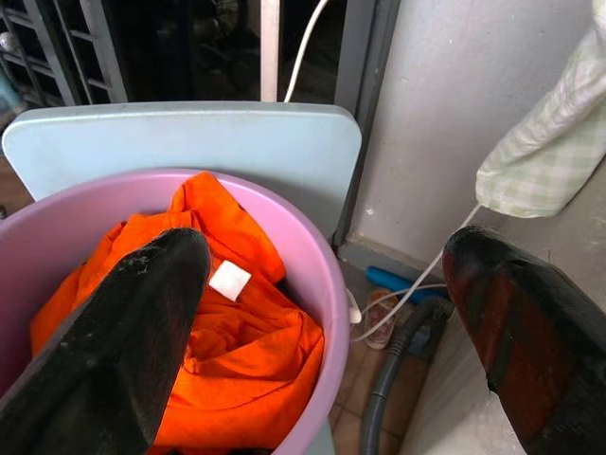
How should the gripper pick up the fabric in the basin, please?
Please pinch a raised fold gently and lift it slowly so it doesn't snag on the rim.

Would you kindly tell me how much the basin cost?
Sorry, the photo can't show its price.

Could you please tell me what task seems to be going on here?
It looks like laundry is being handled, with the gripper reaching towards a basin of fabric.

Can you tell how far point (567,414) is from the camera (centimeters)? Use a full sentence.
Relative to the camera, point (567,414) sits at a depth of 6.1 cm.

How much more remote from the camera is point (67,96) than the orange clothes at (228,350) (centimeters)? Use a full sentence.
The depth gap between the orange clothes at (228,350) and the farther point (67,96) is 82.2 cm.

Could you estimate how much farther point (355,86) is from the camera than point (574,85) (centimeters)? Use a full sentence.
Along the optical axis, point (355,86) lies beyond point (574,85) by 49.7 cm.

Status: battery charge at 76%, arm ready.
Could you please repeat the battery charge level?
It's 76%.

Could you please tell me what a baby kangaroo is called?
It's called a joey.

